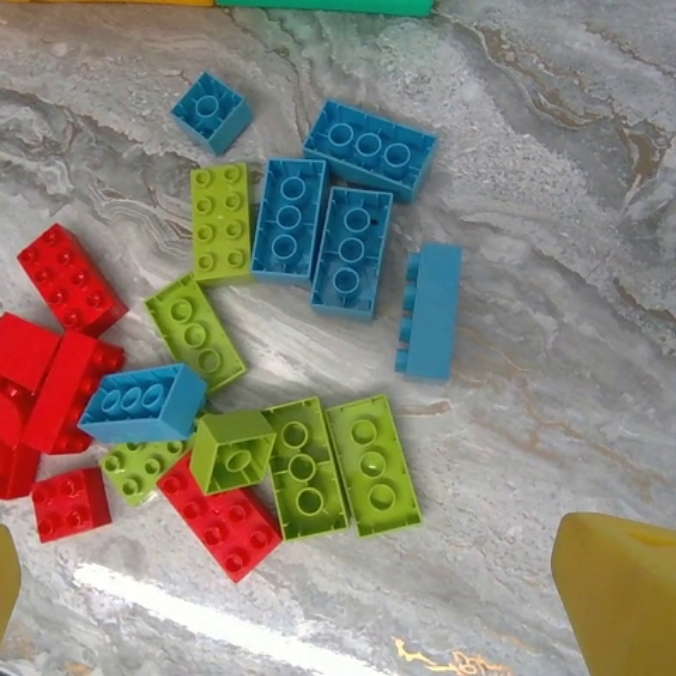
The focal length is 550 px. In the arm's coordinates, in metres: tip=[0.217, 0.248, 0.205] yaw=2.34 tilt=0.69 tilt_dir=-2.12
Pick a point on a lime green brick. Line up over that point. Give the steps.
Lime green brick: pixel (364, 428)
Where the gripper would land: (361, 489)
Gap right in the image ≈ 0.003 m
Gap up in the image ≈ 0.029 m
Image right, in the arm's axes = (cos(yaw), sin(yaw)) = (cos(2.34), sin(2.34)) = (-0.696, 0.718)
Image up, in the arm's axes = (-sin(yaw), cos(yaw)) = (-0.718, -0.696)
Move = gap right × image right + gap up × image up = 0.003 × (-0.696, 0.718) + 0.029 × (-0.718, -0.696) = (-0.023, -0.018) m
New position = tip + move = (0.217, 0.248) + (-0.023, -0.018) = (0.194, 0.230) m
Length of the move = √((-0.023)² + (-0.018)²) = 0.029 m
Lined up to begin with (within 0.02 m)? 0.029 ≥ 0.02, so no
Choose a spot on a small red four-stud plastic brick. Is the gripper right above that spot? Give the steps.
Small red four-stud plastic brick: pixel (228, 521)
Where the gripper would land: (361, 489)
Gap right in the image ≈ -0.063 m
Gap up in the image ≈ -0.014 m
Image right, in the arm's axes = (cos(yaw), sin(yaw)) = (cos(2.34), sin(2.34)) = (-0.696, 0.718)
Image up, in the arm's axes = (-sin(yaw), cos(yaw)) = (-0.718, -0.696)
Move = gap right × image right + gap up × image up = -0.063 × (-0.696, 0.718) + (-0.014) × (-0.718, -0.696) = (0.054, -0.035) m
New position = tip + move = (0.217, 0.248) + (0.054, -0.035) = (0.271, 0.213) m
Length of the move = √(0.054² + (-0.035)²) = 0.064 m
Lined up (within 0.02 m)? 0.064 ≥ 0.02, so no
